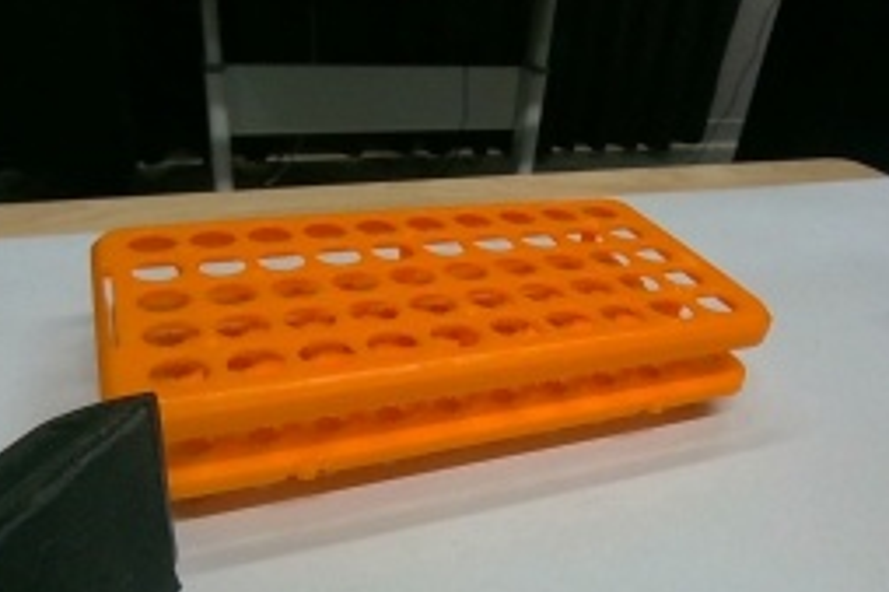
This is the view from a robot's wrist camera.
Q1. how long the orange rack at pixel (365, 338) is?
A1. 24.2 cm

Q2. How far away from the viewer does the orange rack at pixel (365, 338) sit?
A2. 25.5 cm

